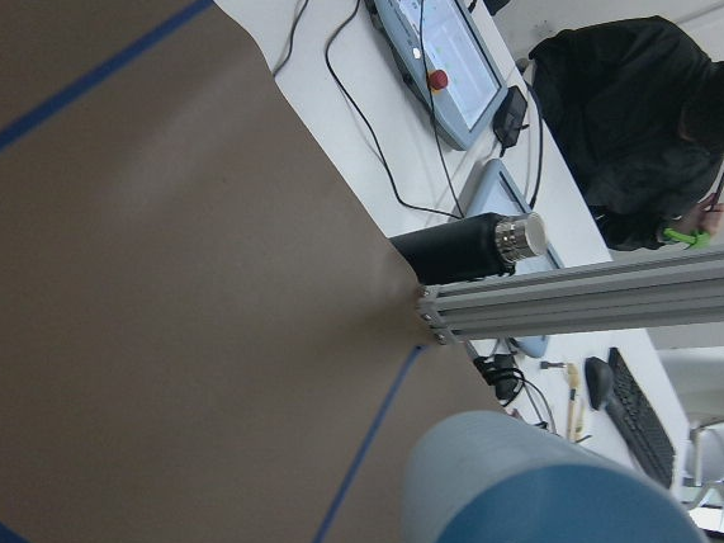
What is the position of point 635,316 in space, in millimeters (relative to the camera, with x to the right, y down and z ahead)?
(236, 39, 507)

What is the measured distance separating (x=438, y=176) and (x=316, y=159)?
1.405 ft

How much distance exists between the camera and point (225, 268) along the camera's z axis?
494mm

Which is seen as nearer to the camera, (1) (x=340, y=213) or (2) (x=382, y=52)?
(1) (x=340, y=213)

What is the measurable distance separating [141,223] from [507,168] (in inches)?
33.01

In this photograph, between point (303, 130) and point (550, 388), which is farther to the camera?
point (550, 388)

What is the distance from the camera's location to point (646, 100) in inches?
57.17

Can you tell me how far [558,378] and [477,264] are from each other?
692mm

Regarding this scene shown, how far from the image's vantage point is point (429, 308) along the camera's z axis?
2.009 ft

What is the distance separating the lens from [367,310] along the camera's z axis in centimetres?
63.4

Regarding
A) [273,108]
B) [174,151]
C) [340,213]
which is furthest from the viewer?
[340,213]

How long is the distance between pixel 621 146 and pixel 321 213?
1202mm

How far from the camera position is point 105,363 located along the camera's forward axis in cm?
40.7

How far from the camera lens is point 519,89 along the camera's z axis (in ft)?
3.72

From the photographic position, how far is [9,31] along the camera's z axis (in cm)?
36.7

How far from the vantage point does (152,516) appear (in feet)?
1.41

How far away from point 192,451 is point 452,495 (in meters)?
0.32

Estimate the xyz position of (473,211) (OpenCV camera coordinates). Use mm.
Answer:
(185, -100, 977)

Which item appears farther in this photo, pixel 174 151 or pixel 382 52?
pixel 382 52

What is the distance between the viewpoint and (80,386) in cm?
39.2

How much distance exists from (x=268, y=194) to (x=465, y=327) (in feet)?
0.82

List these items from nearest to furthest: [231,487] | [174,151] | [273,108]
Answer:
[174,151] → [231,487] → [273,108]

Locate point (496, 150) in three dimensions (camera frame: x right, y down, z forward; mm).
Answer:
(255, -230, 1116)
